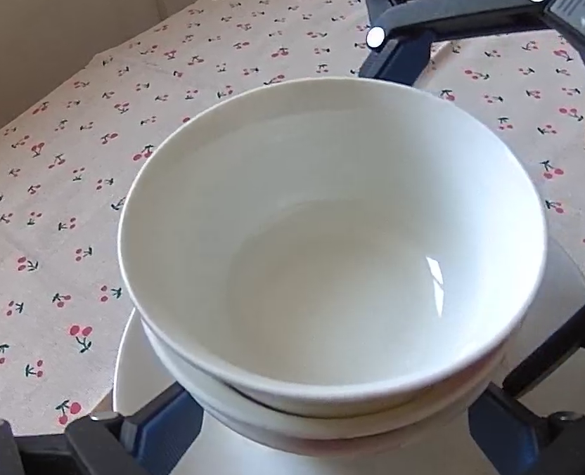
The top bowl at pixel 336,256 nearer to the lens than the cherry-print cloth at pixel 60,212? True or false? true
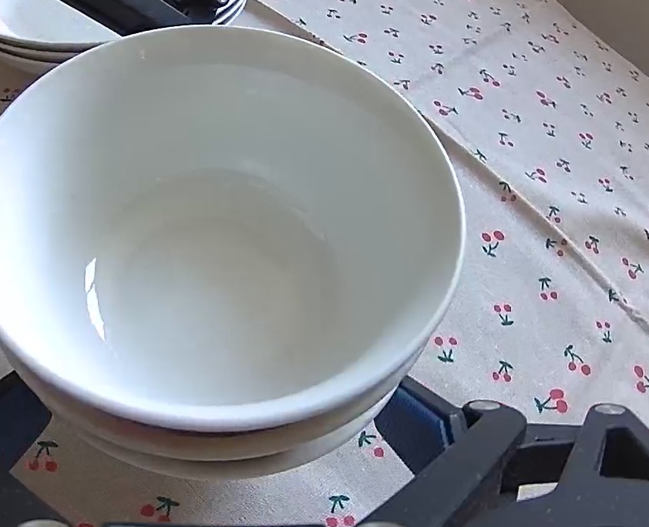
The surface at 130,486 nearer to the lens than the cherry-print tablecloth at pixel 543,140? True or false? true
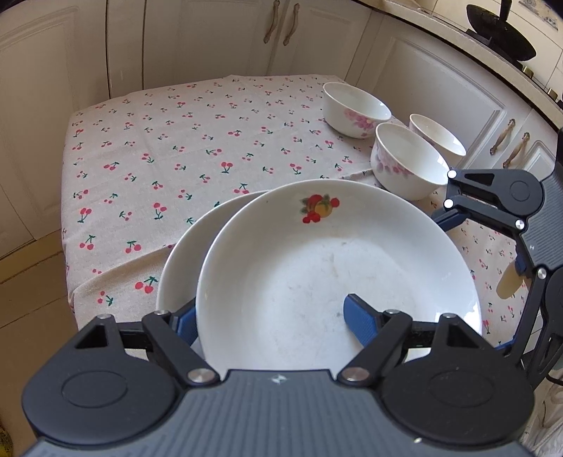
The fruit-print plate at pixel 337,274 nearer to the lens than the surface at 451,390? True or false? false
